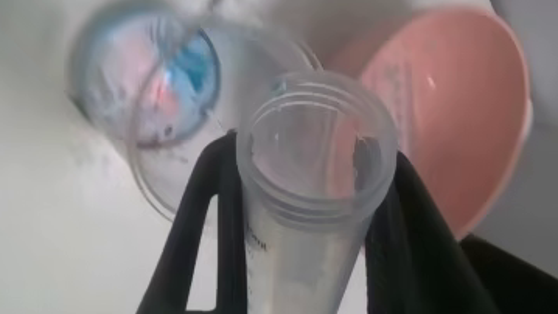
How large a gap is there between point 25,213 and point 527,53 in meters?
0.373

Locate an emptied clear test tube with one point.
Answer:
[310,209]

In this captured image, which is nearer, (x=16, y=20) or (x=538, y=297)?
(x=16, y=20)

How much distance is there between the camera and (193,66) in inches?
10.64

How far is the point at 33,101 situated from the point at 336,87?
178 millimetres

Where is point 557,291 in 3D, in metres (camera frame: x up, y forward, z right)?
(-0.223, 0.842, 0.460)

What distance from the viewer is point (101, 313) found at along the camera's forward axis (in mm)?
292

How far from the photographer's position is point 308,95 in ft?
0.380

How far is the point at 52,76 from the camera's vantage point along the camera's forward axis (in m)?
0.237

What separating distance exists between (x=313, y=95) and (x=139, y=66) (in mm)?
163

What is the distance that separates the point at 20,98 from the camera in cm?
23.3

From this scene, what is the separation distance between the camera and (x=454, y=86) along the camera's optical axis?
33.8 cm

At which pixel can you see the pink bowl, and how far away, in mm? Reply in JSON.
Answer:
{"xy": [456, 109], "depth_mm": 344}

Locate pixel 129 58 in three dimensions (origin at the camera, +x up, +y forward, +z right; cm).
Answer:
(4.9, 25.3, -7.5)

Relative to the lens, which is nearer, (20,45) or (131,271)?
(20,45)

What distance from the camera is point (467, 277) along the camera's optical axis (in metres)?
0.085

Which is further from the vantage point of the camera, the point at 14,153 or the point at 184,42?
the point at 184,42

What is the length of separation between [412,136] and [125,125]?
7.74 inches

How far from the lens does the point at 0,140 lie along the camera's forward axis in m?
0.234
